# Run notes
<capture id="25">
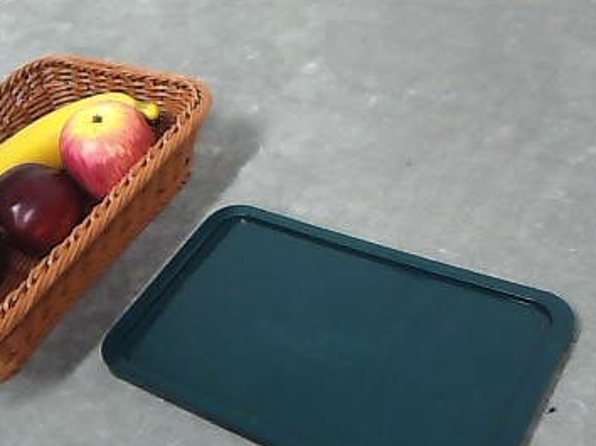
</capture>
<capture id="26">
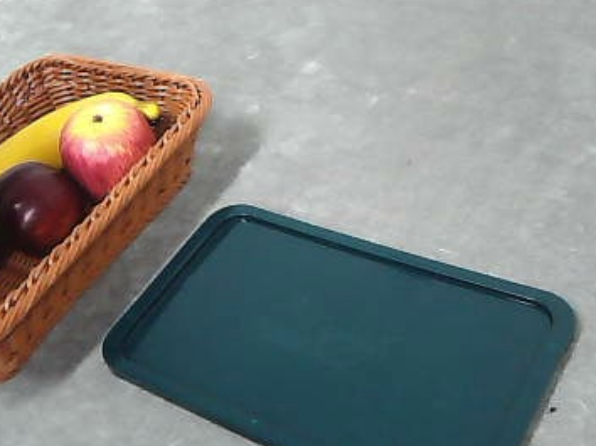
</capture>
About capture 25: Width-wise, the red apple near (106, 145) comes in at 67 mm.
